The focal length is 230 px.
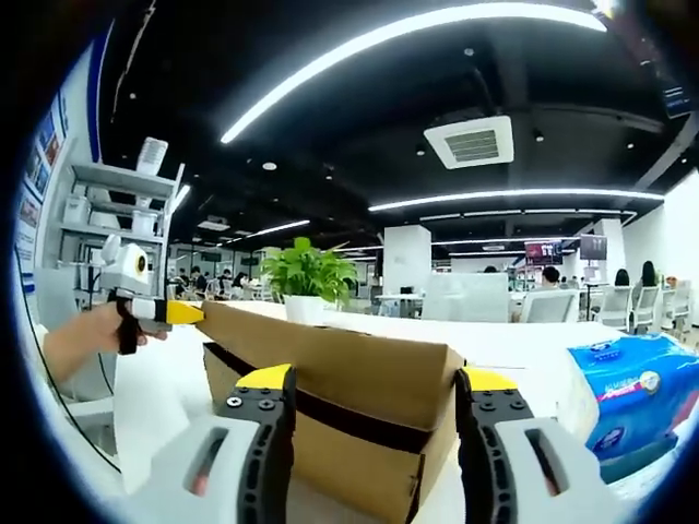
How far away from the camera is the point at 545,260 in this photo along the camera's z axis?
2610mm

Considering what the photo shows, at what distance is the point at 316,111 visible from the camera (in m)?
2.04

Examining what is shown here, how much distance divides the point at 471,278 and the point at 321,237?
457.1cm

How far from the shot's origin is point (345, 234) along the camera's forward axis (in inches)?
204.23

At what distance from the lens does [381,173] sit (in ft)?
10.80

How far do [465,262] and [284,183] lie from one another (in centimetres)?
411.4

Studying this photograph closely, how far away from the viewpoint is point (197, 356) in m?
0.37

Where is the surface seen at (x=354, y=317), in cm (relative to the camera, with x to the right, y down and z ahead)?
(-7.2, 27.4, 121.6)

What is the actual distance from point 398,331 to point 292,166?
315.5 cm

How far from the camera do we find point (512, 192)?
3264mm

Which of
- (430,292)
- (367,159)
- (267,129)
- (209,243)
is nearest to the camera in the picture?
(430,292)

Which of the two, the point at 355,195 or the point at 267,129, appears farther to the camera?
the point at 355,195

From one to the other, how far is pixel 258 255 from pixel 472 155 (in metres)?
4.91

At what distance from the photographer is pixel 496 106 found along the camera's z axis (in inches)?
65.29

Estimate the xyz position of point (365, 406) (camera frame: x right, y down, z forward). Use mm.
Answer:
(-1, 67, 95)

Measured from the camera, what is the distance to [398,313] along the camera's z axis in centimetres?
406.1

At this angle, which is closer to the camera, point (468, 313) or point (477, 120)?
point (468, 313)

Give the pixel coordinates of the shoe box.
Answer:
(360, 415)
